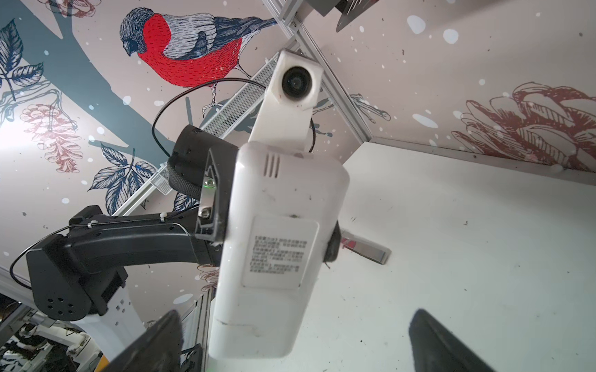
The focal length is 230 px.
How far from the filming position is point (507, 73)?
327 mm

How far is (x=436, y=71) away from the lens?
41.9cm

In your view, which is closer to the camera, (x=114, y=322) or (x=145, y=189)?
(x=114, y=322)

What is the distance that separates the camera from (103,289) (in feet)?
1.117

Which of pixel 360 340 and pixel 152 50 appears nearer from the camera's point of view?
pixel 360 340

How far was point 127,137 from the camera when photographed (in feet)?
2.093

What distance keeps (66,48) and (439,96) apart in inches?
33.50

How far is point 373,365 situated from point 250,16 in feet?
2.551

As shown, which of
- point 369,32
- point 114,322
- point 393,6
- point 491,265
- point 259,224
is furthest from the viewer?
point 369,32

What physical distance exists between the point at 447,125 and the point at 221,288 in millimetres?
531

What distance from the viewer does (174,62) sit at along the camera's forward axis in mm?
623

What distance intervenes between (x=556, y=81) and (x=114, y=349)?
72.1cm

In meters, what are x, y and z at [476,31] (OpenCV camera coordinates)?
(0.248, -0.200, 0.323)

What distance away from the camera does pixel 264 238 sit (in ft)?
0.359

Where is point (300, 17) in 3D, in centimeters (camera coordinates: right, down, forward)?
(0.7, -42.8, 63.3)

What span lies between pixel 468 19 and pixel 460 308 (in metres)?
0.363

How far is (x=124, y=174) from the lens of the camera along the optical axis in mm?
658

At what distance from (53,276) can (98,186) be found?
46.5cm

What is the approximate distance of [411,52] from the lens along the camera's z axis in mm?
434

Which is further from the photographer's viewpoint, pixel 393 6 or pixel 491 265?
pixel 393 6

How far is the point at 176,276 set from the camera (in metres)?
0.775

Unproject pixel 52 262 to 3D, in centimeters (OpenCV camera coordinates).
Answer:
(-29.1, 8.5, 27.2)

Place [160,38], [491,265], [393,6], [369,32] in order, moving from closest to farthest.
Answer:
1. [491,265]
2. [393,6]
3. [369,32]
4. [160,38]
